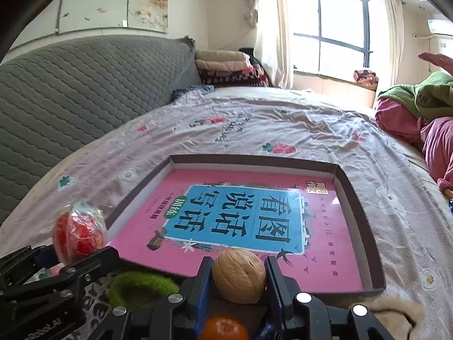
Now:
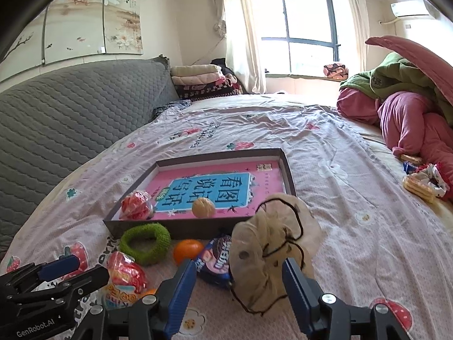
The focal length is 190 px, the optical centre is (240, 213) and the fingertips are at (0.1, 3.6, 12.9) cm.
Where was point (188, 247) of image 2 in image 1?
[223, 336]
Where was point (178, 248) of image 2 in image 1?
[207, 333]
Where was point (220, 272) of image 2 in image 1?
out of view
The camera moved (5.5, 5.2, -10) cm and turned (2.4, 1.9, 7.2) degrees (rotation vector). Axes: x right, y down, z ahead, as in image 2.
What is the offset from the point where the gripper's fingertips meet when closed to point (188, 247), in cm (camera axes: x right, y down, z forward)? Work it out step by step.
Same point in image 1: (223, 336)
Lens distortion: too large to triangulate
Estimated depth ≈ 20.5 cm
Right of the camera ≈ -5.9 cm
Down from the camera ≈ 3.9 cm
From the fingertips = (right, down, depth) - fingertips = (-5.9, 3.9, 20.5) - (0.1, 3.6, 12.9) = (-6.0, 0.3, 7.6) cm
Is that point where the fingertips would close? no
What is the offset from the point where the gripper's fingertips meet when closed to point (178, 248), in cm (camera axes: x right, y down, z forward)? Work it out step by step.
Same point in image 1: (207, 333)
Lens distortion: too large to triangulate
Estimated depth ≈ 20.8 cm
Right of the camera ≈ -7.2 cm
Down from the camera ≈ 4.0 cm
From the fingertips = (right, down, depth) - fingertips = (-7.2, 4.0, 20.8) - (0.1, 3.6, 12.9) = (-7.3, 0.4, 7.9) cm
Is that point where the fingertips would close? no
